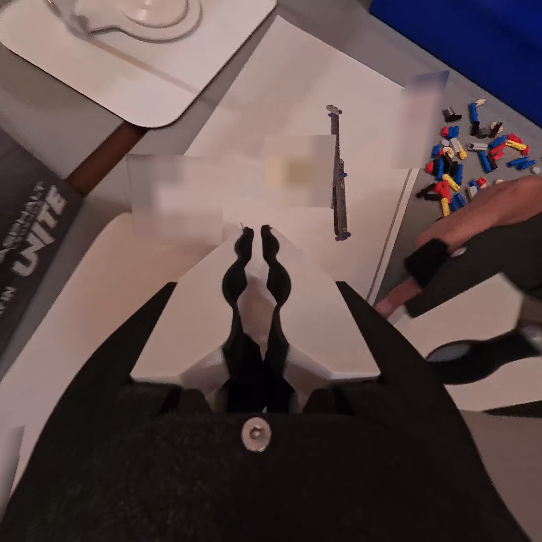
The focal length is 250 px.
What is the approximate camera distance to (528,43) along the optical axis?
23.9 cm

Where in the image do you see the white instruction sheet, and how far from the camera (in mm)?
(284, 91), 229 mm

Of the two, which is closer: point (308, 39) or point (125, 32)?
point (125, 32)

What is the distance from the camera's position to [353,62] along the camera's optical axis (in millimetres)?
253

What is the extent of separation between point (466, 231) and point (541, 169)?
0.825 feet

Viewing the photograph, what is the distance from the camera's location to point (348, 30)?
0.871 feet

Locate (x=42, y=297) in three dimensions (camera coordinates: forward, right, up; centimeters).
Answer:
(16.3, -15.4, -1.7)

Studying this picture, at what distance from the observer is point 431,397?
0.06 metres

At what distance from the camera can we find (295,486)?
0.148 ft

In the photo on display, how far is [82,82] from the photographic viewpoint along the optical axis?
7.54 inches

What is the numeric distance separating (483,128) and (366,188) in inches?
6.35

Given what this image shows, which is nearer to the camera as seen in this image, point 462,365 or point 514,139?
point 462,365

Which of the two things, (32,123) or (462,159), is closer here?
(32,123)

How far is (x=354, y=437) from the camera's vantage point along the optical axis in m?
0.05

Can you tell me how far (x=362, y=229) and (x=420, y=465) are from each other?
19.2cm

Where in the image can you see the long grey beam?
(337,175)

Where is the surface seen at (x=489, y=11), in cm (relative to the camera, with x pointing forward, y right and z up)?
(23.2, 20.4, 24.4)

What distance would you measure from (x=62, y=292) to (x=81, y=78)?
17.6 cm

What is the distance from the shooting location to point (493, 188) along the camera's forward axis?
0.16 meters
